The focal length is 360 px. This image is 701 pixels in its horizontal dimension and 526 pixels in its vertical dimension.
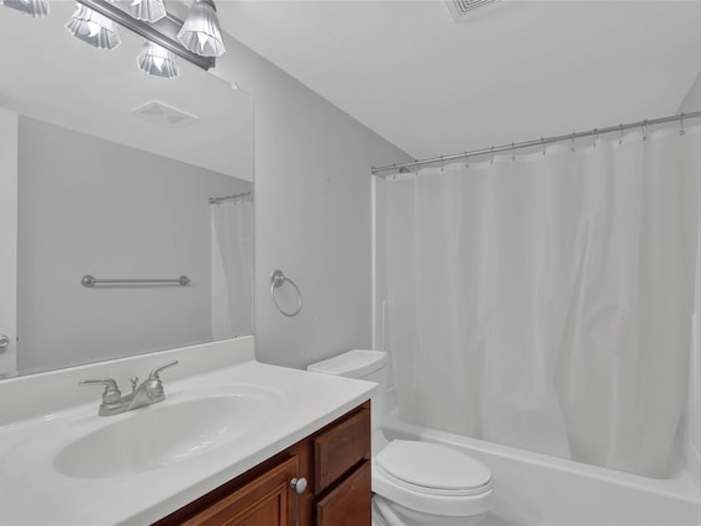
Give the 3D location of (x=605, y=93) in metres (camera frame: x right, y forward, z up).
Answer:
(1.33, 1.85, 0.88)

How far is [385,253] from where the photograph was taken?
229 cm

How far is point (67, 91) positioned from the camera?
0.98 metres

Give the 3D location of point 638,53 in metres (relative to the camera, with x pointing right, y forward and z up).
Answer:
(1.21, 1.49, 0.88)

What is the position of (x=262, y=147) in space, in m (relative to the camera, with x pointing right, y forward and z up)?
(-0.37, 1.54, 0.49)

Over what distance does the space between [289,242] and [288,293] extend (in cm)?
23

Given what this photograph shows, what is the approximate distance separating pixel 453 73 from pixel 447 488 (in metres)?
1.77

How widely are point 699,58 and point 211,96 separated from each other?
2.01 m

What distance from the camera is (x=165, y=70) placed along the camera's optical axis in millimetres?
1182

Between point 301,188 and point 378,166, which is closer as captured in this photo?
point 301,188

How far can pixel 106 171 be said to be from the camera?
1.02m

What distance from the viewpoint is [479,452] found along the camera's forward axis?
1.81m

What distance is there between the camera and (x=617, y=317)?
1.60 metres

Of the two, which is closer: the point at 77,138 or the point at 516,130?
the point at 77,138

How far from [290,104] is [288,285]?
84cm

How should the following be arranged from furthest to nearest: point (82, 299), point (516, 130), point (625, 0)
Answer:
point (516, 130)
point (625, 0)
point (82, 299)

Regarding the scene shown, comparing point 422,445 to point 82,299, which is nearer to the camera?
point 82,299

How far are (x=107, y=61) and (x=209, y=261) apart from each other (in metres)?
0.65

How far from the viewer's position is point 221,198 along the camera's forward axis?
4.39 ft

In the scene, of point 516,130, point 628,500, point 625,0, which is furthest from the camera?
point 516,130

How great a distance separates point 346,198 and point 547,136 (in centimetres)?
158

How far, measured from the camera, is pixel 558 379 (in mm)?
1751

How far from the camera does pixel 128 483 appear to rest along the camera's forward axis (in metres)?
0.57
